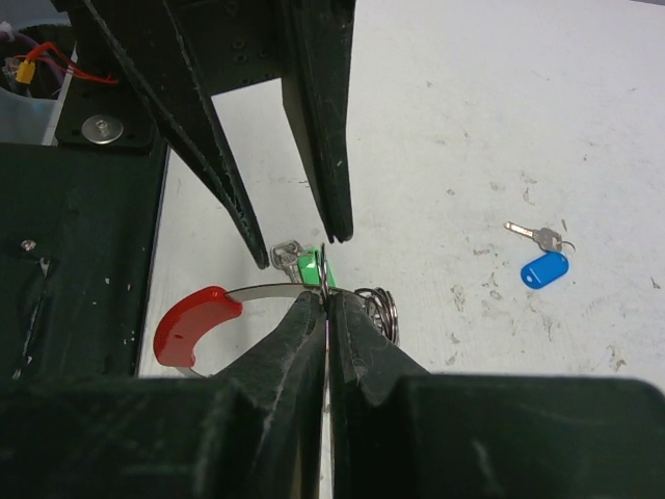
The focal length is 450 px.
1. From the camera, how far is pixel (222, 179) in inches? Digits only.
5.7
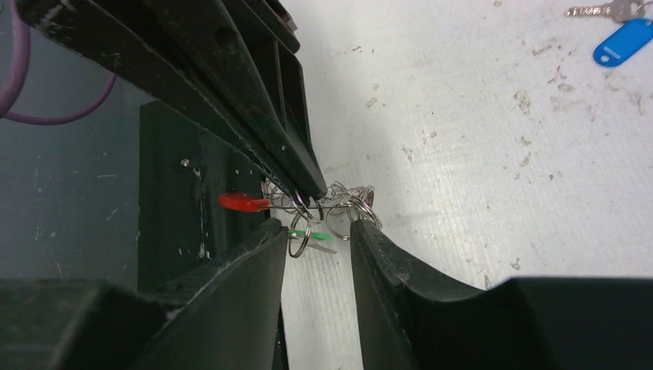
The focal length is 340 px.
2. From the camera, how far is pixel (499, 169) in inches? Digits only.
10.1
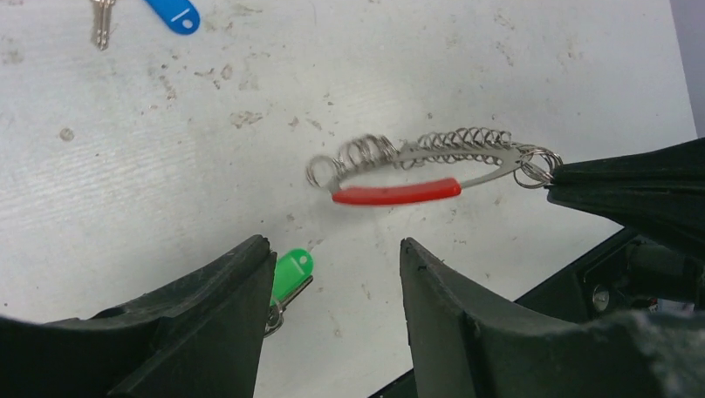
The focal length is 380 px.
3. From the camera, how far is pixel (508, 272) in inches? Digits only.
14.3
